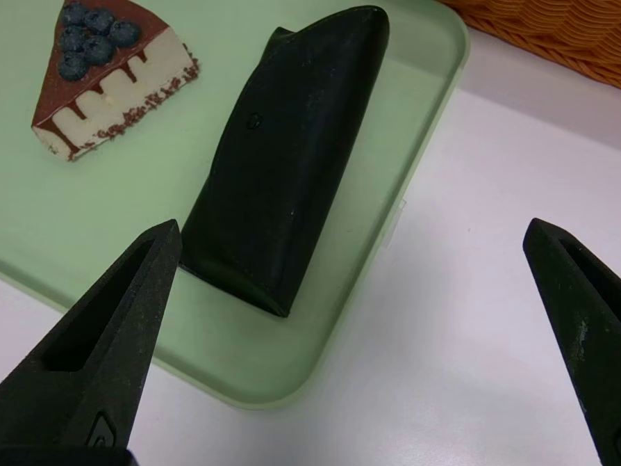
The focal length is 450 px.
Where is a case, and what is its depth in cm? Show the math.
Location: (287, 152)
Edge pixels: (227, 121), (344, 168)
Apparent span = sqrt((344 - 227)**2 + (168 - 121)**2) = 126 px
Real span ~ 6.8 cm
Distance = focal length * real span / apparent span = 450 * 6.8 / 126 = 24.3 cm
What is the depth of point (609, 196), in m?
0.256
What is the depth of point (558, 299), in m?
0.100
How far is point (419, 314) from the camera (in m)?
0.240
